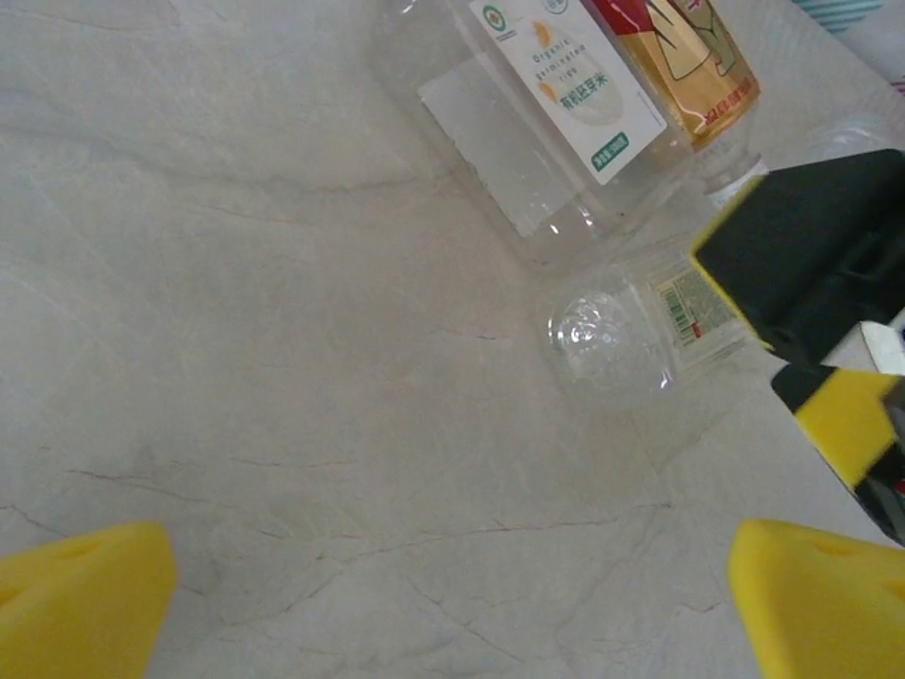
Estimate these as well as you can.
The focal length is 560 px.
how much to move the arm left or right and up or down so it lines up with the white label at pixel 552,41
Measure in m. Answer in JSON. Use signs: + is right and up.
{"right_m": 0.044, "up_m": 0.084}
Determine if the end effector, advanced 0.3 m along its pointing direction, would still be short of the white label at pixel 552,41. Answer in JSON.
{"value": false}
